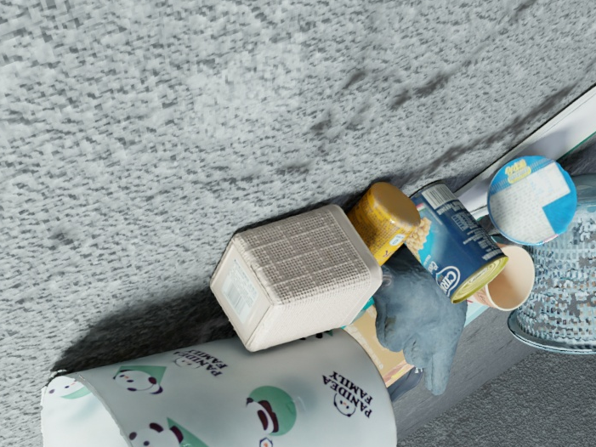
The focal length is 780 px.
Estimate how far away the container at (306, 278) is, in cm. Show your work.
Edges: (216, 300), (371, 253)
Physical size ≈ 14.1 cm
Size in the image = √((371 - 216)² + (300 - 253)²) = 162 px
Depth = focal length · physical size / size in the image = 780 · 14.1 / 162 = 67.9 cm
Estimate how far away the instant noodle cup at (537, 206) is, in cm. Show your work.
Edges: (531, 155), (531, 246)
Physical size ≈ 10.5 cm
Size in the image = 246 - 155 = 91 px
Depth = focal length · physical size / size in the image = 780 · 10.5 / 91 = 90.0 cm
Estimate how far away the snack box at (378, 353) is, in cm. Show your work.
Edges: (359, 317), (402, 376)
Physical size ≈ 10.4 cm
Size in the image = √((402 - 359)² + (376 - 317)²) = 73 px
Depth = focal length · physical size / size in the image = 780 · 10.4 / 73 = 111.1 cm
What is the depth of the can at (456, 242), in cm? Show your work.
Edges: (413, 194), (487, 284)
Physical size ≈ 12.3 cm
Size in the image = √((487 - 413)² + (284 - 194)²) = 117 px
Depth = focal length · physical size / size in the image = 780 · 12.3 / 117 = 82.0 cm
